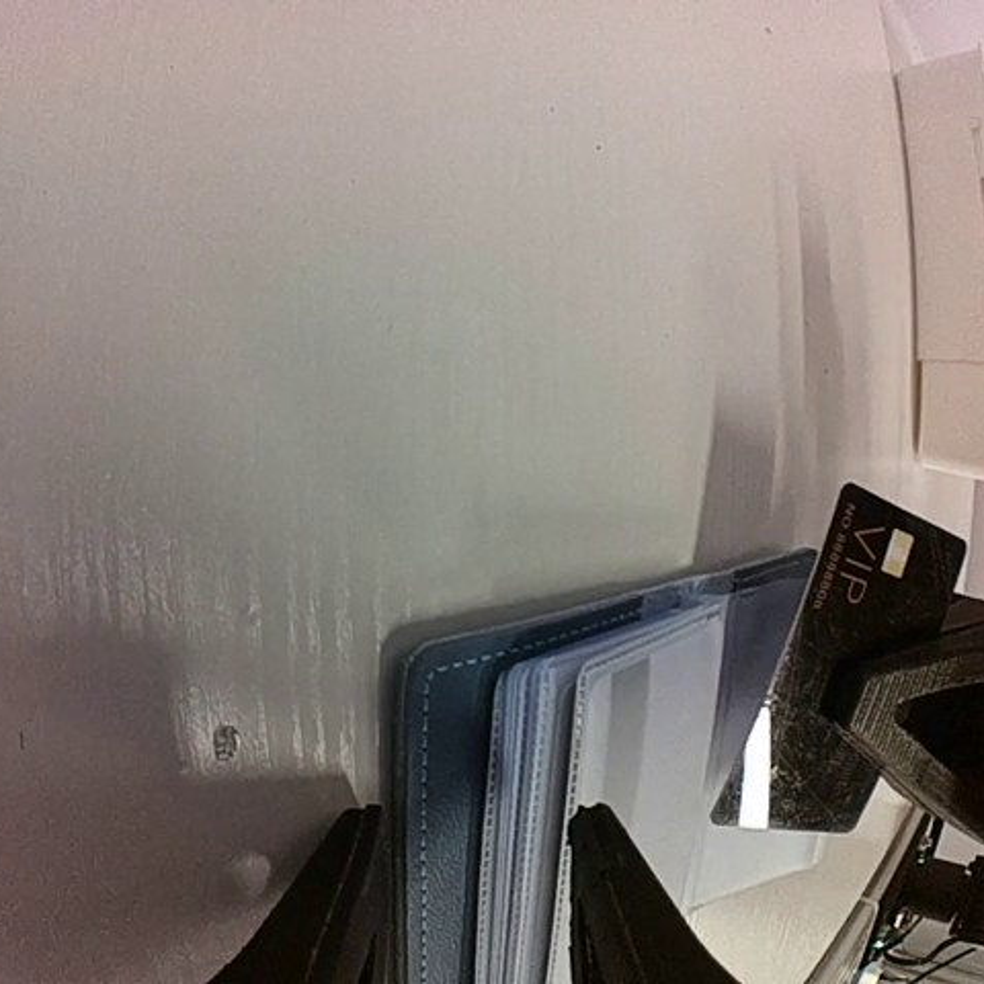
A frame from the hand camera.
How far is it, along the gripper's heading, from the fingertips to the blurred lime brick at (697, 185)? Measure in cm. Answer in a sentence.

I can't spot any blurred lime brick.

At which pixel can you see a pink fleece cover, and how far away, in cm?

No pink fleece cover in view, so I can't say.

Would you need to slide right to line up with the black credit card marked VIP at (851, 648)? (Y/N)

Y

